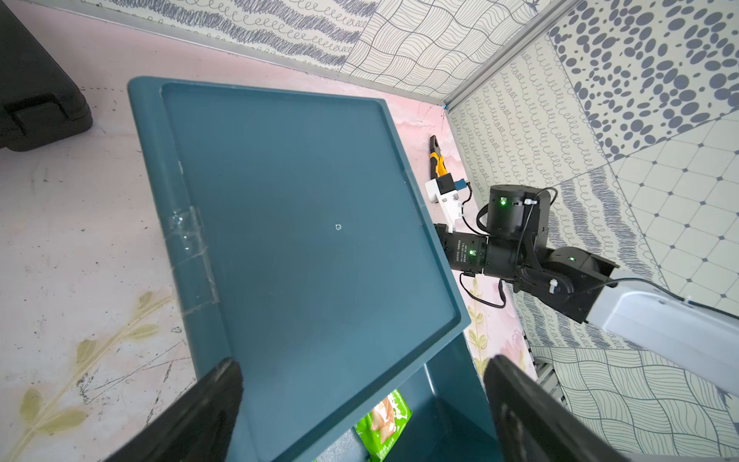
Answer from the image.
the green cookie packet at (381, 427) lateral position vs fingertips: right by 13mm
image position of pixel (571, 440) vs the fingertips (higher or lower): lower
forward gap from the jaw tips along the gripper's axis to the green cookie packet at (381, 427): 52mm
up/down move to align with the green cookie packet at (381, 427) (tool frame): down by 136mm
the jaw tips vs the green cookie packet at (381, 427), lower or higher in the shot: higher
